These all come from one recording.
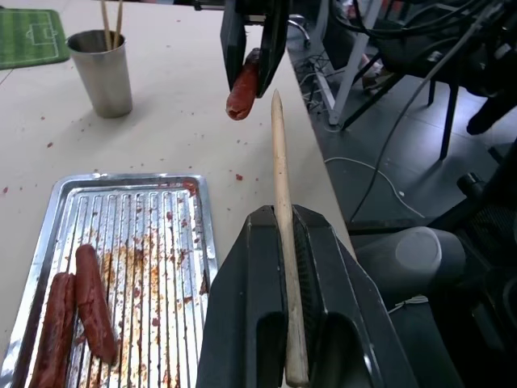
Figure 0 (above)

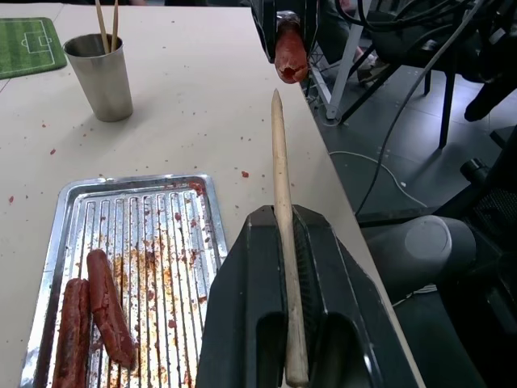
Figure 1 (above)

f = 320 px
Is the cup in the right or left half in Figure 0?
left
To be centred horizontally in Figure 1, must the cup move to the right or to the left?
right
